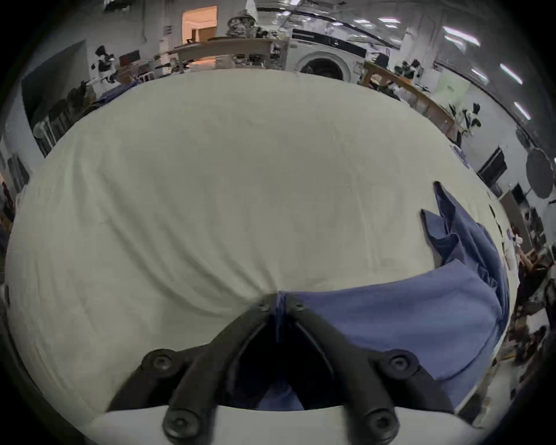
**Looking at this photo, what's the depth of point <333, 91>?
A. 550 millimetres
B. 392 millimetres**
B

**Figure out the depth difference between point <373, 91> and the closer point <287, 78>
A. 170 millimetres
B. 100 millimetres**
A

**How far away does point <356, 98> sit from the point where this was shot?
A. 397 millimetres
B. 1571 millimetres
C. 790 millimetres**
A

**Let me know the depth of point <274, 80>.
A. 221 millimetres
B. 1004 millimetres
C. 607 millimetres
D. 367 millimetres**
D

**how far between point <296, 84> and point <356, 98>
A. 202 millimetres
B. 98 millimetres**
A

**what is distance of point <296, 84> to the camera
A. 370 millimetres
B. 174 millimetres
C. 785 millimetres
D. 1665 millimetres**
A

